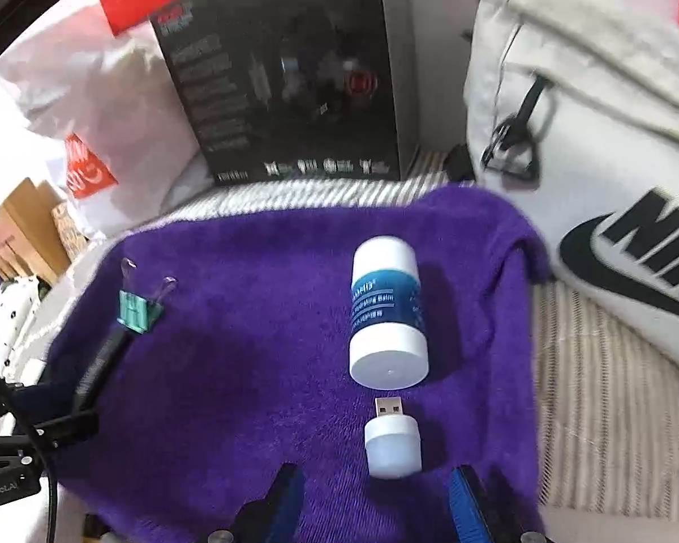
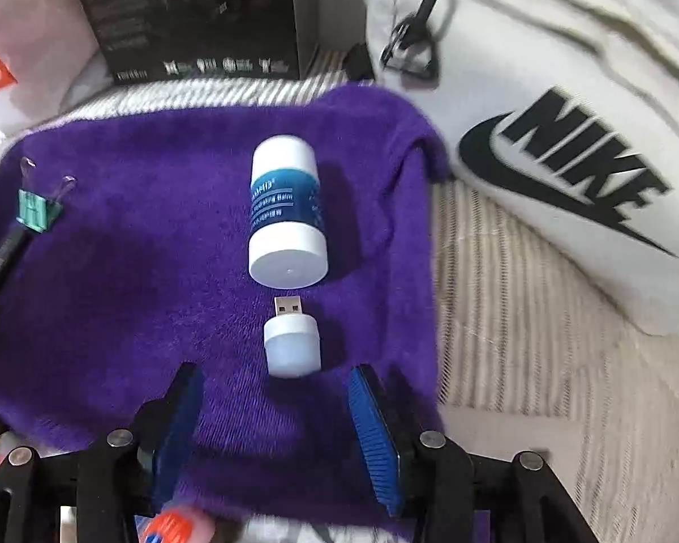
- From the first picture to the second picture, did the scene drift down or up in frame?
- up
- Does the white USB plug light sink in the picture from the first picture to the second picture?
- no
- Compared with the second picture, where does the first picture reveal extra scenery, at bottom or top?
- top
